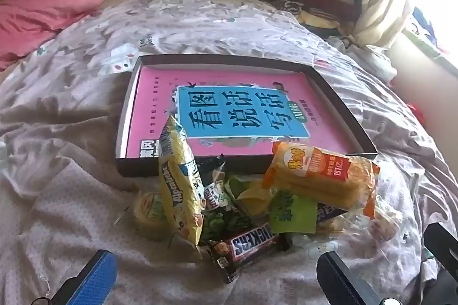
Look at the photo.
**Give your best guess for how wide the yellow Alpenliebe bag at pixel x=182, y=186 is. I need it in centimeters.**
Approximately 3.3 centimeters.

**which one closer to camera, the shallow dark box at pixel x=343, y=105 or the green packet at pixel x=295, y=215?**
The nearer one is the green packet.

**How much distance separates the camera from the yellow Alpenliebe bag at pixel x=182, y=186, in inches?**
It's about 6.8 inches away.

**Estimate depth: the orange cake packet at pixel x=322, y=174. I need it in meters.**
The orange cake packet at pixel x=322, y=174 sits about 0.180 meters away.

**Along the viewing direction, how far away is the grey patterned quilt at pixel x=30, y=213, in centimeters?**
17.0 centimeters from the camera.

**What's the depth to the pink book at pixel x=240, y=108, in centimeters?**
Roughly 31.2 centimeters.

